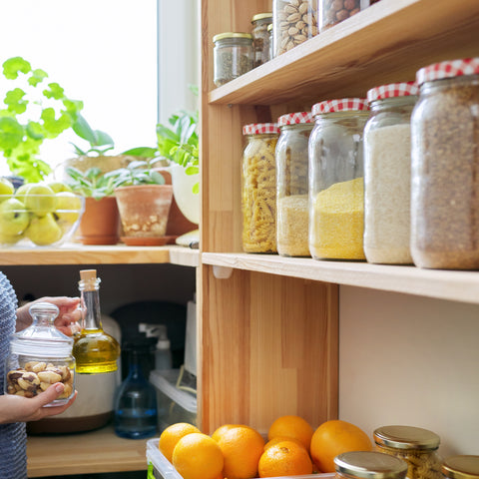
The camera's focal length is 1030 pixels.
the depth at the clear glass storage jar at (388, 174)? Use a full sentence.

From the lens, the clear glass storage jar at (388, 174) is about 140cm away.

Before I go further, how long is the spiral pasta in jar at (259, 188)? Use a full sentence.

The physical length of the spiral pasta in jar at (259, 188) comes to roughly 22cm.

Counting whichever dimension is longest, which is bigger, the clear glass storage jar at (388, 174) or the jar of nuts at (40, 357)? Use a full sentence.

Judging true size, the larger of the clear glass storage jar at (388, 174) and the jar of nuts at (40, 357) is the clear glass storage jar.

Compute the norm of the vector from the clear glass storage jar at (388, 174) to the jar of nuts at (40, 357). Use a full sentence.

As the crow flies, the clear glass storage jar at (388, 174) to the jar of nuts at (40, 357) is 70cm.

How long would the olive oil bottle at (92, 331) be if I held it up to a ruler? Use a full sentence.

Measured end to end, the olive oil bottle at (92, 331) is approximately 18cm.

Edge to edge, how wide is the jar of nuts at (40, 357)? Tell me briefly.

The jar of nuts at (40, 357) measures 11cm across.

